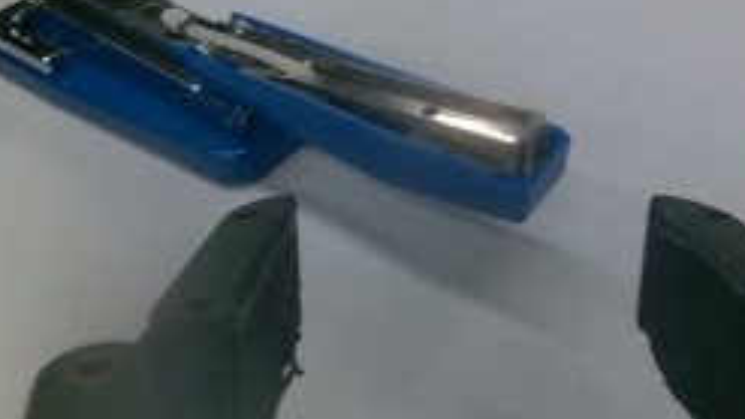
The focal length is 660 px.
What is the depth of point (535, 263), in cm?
16.8
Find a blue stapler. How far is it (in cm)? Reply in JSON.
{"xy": [224, 91], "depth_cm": 18.6}
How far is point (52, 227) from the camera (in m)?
0.18
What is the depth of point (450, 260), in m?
0.17
